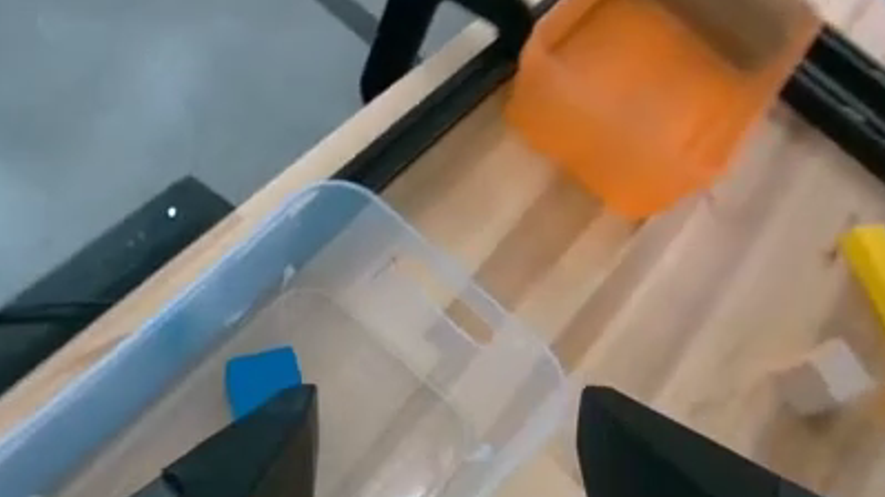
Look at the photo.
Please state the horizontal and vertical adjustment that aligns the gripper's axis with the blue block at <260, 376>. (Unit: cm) left by 6.7, down by 7.8
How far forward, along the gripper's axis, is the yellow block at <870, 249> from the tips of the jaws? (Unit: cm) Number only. 33.3
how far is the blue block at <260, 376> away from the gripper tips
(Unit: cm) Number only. 20.3
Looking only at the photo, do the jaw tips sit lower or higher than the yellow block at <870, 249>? lower
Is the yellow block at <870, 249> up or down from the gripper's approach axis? down
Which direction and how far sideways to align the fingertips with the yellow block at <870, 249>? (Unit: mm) right by 286
